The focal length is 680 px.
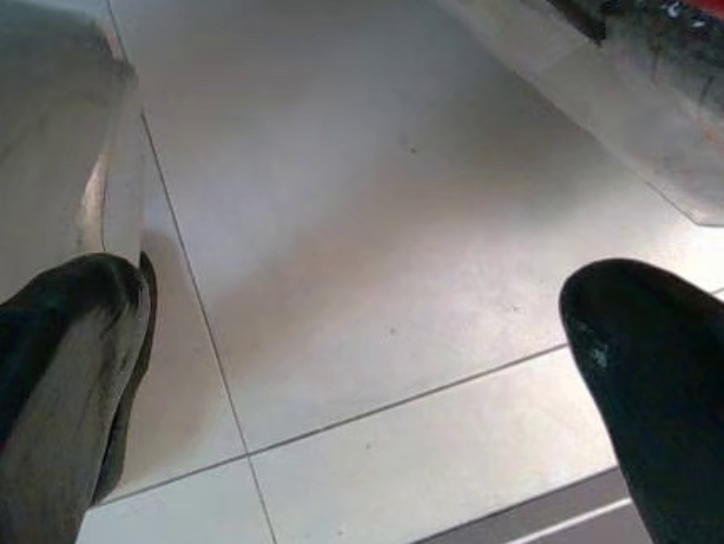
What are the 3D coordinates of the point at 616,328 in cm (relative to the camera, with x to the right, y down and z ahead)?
(3.3, 0.7, 9.1)

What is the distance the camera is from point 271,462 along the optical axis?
542 millimetres

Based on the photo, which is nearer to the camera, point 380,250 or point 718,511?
point 718,511

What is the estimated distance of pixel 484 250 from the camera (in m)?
0.552

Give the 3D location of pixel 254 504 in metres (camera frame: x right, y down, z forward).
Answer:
(-0.085, 0.182, 0.544)

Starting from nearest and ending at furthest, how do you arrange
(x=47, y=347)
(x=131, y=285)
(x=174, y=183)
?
(x=47, y=347)
(x=131, y=285)
(x=174, y=183)

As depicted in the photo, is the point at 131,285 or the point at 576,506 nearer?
the point at 131,285

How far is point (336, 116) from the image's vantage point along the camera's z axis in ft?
1.723

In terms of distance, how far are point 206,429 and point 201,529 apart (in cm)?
7.9

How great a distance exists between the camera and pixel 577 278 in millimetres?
101

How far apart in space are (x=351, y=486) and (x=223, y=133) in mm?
297

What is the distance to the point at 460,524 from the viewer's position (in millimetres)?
567

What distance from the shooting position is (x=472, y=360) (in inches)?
22.00

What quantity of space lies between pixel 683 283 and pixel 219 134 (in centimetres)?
46.5

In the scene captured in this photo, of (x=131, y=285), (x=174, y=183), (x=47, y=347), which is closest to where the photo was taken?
(x=47, y=347)

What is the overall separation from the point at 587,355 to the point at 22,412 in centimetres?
7.4

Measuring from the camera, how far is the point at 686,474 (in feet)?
0.260

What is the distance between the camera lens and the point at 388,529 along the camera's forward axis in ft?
1.838

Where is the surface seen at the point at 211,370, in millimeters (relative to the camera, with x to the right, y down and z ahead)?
(-118, 77, 530)

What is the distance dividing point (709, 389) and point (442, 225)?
1.560ft

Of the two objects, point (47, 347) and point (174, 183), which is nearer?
point (47, 347)

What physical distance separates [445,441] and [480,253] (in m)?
0.152

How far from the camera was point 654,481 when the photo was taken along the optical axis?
0.086 m
